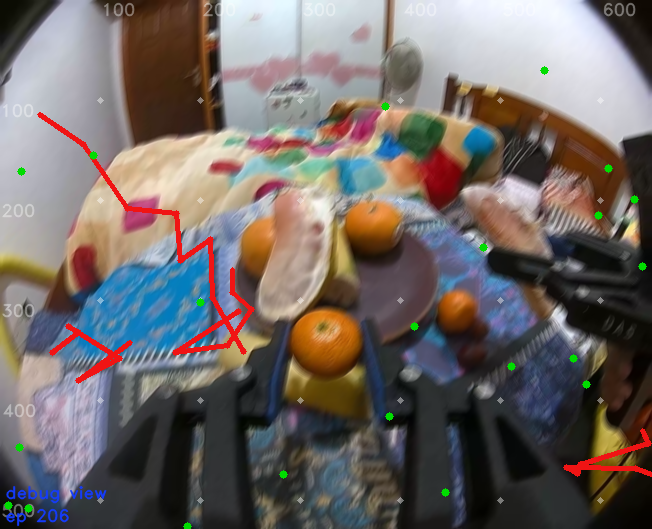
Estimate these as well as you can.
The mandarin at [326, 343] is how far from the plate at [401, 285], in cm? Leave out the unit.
15.2

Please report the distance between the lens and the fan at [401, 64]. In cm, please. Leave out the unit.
126.9

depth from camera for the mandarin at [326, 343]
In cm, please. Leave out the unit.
10.0

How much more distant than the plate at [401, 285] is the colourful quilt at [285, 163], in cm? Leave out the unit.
37.5

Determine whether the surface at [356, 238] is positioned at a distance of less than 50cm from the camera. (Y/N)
Y

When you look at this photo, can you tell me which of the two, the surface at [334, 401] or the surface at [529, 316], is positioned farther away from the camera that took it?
surface at [529, 316]

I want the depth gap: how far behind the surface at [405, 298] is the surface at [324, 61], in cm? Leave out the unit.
132.1

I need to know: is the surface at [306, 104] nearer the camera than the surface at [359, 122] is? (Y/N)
N

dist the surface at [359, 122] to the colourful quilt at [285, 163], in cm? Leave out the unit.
42.6

